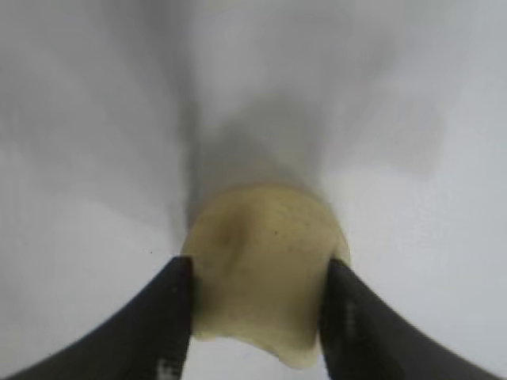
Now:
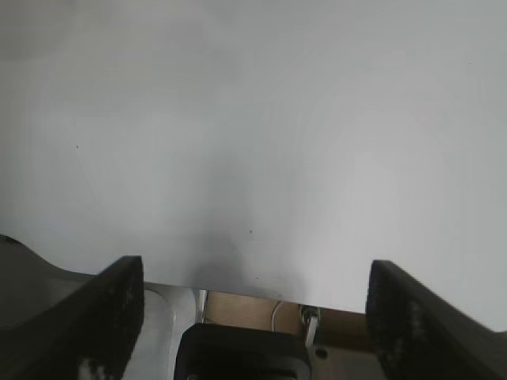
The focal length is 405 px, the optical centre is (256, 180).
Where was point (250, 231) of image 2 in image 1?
out of view
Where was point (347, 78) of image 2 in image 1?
out of view
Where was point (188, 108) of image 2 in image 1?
out of view
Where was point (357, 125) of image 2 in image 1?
out of view
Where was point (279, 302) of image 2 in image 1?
out of view
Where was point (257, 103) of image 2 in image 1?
out of view
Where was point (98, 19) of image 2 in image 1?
out of view
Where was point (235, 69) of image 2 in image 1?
out of view
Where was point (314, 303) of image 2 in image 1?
out of view
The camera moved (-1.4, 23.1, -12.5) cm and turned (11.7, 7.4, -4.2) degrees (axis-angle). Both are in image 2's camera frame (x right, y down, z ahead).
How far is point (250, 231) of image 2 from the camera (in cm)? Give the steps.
Same point in image 1: out of view, so can't triangulate
Depth by eye ≈ 29.4 cm
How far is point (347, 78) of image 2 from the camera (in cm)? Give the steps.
Same point in image 1: out of view, so can't triangulate
Depth by eye ≈ 28.2 cm
